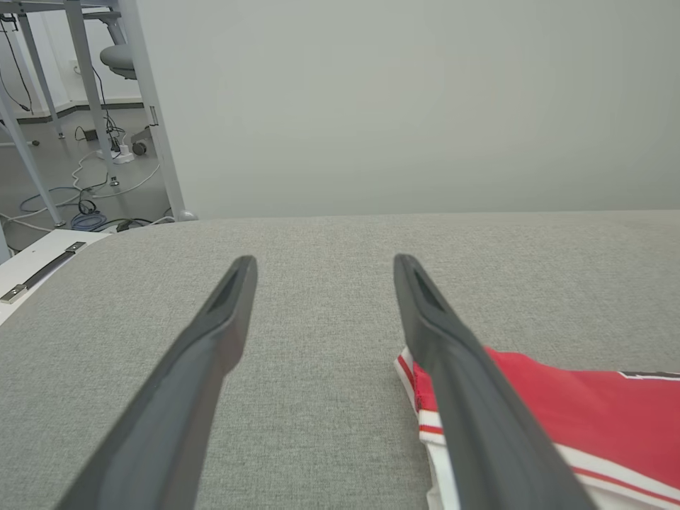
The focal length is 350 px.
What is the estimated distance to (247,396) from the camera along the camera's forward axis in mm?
232

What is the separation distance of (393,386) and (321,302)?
9.6 centimetres

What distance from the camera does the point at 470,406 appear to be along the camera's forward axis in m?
0.066

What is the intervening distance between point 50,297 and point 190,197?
395mm

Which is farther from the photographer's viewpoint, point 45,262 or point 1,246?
point 1,246

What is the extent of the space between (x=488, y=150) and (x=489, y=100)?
0.295 ft

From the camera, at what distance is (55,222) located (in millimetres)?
1126

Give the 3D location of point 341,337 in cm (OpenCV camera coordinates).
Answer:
(0.1, 6.4, 27.5)

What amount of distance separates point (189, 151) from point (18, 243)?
2.972ft

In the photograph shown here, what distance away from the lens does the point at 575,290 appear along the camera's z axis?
32.5 cm

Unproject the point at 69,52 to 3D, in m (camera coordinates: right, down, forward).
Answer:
(-1.914, -1.436, 2.173)

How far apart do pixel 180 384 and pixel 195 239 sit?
1.215ft

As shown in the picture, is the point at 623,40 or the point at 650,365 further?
the point at 623,40

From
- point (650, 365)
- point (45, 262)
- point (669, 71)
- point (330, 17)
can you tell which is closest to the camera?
point (650, 365)

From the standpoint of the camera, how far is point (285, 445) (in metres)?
0.209

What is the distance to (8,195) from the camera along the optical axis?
1351mm

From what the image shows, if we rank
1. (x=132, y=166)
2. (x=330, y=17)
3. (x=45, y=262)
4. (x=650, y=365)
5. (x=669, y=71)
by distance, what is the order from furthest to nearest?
(x=132, y=166), (x=45, y=262), (x=669, y=71), (x=330, y=17), (x=650, y=365)

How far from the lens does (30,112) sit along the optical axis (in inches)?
81.21

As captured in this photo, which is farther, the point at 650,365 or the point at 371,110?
the point at 371,110

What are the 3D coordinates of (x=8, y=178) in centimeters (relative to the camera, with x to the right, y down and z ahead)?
(-163.6, -37.5, 151.4)

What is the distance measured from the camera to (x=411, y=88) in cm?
58.0

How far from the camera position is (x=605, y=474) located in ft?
0.621

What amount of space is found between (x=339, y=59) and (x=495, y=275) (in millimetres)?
423
